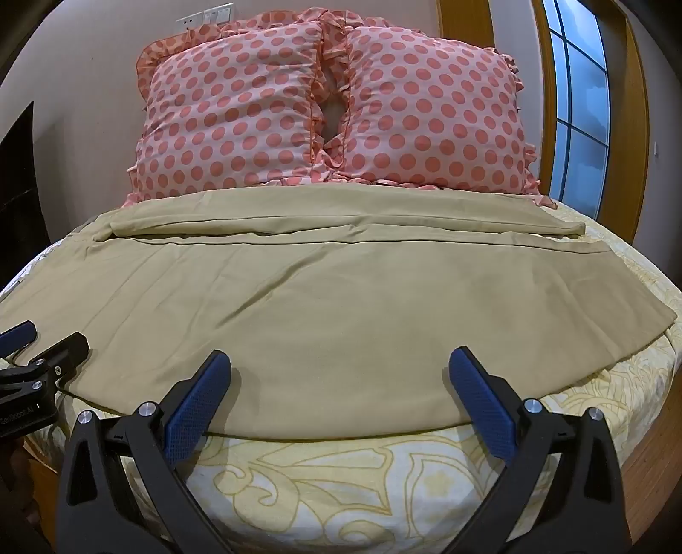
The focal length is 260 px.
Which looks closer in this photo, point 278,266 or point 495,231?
point 278,266

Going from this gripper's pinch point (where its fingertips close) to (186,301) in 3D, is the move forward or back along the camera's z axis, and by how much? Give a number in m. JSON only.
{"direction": "forward", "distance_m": 0.024}

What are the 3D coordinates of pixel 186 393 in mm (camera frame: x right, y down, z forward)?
(-52, 39, 72)

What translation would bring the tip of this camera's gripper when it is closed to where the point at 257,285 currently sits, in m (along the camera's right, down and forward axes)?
(-0.056, -0.031, 0.041)

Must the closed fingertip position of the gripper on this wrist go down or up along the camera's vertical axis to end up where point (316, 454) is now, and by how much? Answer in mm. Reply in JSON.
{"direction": "down", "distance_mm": 26}

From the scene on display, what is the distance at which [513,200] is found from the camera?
37.8cm

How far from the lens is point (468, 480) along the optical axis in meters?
0.063

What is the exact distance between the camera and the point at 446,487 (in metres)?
0.063

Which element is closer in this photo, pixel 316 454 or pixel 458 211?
pixel 316 454

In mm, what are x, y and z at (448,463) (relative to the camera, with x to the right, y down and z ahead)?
(39, 66, 71)

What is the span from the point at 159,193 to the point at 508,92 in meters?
0.761

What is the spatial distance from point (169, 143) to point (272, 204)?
1.153 feet

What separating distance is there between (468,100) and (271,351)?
51.1 cm

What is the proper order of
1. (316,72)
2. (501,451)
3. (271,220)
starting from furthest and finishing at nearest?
1. (316,72)
2. (271,220)
3. (501,451)

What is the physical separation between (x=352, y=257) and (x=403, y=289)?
5.4 cm

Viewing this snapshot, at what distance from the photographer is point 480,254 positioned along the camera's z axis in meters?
0.204

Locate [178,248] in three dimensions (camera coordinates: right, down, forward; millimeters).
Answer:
(-161, -30, 226)

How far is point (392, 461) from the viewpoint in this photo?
75 millimetres

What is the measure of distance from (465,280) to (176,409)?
18.0 cm

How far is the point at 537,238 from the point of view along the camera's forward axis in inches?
9.50

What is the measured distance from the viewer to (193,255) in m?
0.211

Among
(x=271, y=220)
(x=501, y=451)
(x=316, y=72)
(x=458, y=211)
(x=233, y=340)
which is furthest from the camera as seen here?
(x=316, y=72)

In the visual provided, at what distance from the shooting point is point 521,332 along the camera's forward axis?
0.120 metres

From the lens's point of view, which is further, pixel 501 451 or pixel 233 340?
pixel 233 340

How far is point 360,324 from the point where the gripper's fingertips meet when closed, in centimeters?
1.8

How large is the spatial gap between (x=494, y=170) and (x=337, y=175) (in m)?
0.292

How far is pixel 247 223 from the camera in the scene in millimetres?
254
